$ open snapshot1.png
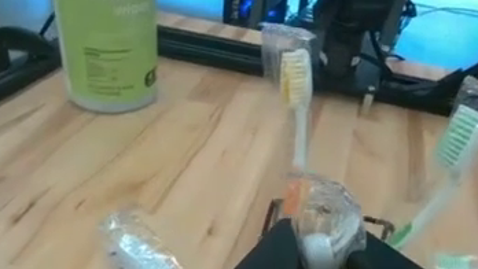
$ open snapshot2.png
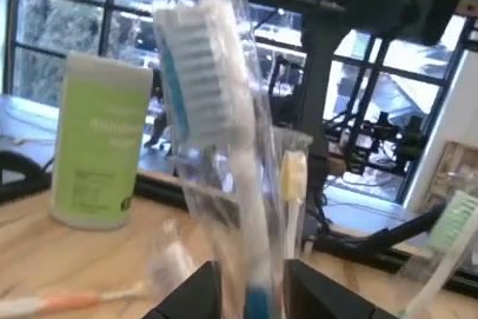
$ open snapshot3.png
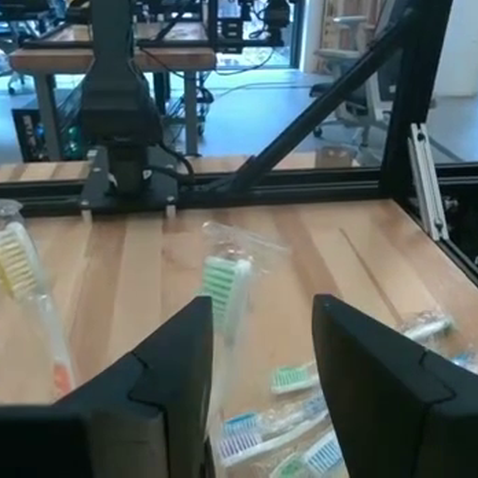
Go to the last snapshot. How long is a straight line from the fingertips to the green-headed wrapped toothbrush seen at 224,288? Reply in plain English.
4.0 centimeters from the fingertips.
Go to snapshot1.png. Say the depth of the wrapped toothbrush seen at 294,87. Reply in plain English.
It's roughly 23.7 centimeters from the lens.
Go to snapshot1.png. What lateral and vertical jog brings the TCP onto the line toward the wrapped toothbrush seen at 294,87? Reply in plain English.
Adjust 0.1 centimeters left and 1.0 centimeters up.
